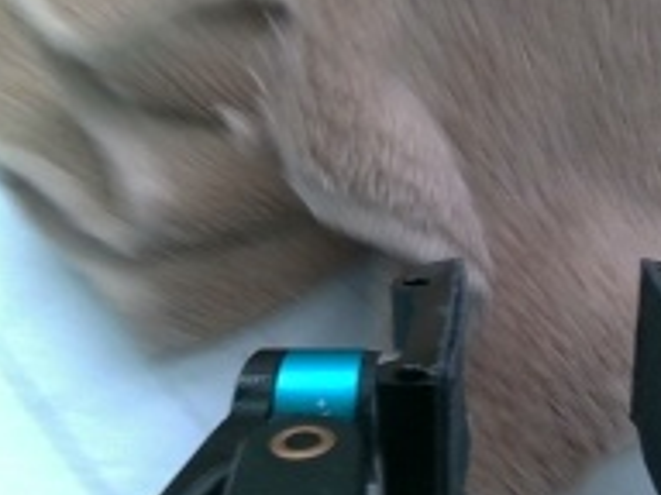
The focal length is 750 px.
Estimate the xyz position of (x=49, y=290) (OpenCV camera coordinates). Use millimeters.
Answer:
(-56, 9, 165)

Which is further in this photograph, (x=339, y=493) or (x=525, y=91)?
(x=525, y=91)

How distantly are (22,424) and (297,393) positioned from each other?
0.09 metres

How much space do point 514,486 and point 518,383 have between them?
1.6 cm

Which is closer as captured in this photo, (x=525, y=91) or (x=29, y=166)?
(x=525, y=91)

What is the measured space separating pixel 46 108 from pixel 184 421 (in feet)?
0.28

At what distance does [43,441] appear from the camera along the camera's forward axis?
0.15 metres

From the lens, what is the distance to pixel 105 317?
0.16 metres

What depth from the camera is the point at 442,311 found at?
8.6cm

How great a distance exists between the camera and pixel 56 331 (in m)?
0.16

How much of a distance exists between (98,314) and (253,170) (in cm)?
5.1

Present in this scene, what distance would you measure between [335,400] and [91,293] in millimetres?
95

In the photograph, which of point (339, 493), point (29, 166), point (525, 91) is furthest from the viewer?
point (29, 166)

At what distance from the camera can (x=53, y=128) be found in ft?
0.60

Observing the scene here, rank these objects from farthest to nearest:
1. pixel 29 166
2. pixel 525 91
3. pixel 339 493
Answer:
pixel 29 166 → pixel 525 91 → pixel 339 493

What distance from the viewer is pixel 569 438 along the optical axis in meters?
0.11

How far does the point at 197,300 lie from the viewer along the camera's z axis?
0.500 feet

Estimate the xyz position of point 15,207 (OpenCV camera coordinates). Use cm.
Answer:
(-6.6, -0.8, 17.8)

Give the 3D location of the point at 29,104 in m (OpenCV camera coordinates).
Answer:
(-0.068, -0.033, 0.192)

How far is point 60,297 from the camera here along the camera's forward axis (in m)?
0.16

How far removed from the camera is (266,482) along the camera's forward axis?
6.6 cm

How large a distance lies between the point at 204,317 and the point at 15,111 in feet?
0.25
